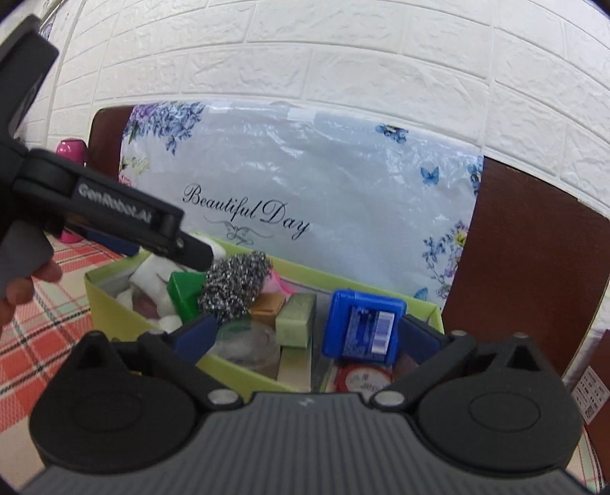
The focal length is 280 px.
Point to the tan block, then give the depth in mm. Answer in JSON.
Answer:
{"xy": [267, 305], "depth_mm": 216}

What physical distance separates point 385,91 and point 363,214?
0.438 feet

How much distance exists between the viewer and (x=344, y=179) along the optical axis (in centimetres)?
26.6

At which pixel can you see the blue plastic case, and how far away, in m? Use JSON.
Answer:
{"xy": [362, 328], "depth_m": 0.198}

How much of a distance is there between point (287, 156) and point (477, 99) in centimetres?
21.3

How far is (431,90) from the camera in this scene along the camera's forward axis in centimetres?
23.9

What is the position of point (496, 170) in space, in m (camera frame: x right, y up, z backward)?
(0.180, 0.072, -0.217)

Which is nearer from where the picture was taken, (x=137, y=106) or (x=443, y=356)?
(x=443, y=356)

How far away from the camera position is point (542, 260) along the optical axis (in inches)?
8.33

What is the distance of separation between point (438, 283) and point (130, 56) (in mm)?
610

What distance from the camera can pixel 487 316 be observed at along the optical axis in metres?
0.242

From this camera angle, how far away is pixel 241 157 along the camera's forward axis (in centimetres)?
29.8

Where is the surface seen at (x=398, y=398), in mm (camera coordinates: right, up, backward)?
(22, -35, -56)

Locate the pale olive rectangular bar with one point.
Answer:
[296,322]

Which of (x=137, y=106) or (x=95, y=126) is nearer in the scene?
(x=137, y=106)

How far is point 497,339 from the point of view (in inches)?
9.48

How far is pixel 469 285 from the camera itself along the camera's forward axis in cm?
24.5

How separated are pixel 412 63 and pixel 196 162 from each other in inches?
10.82

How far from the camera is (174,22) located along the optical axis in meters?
0.318
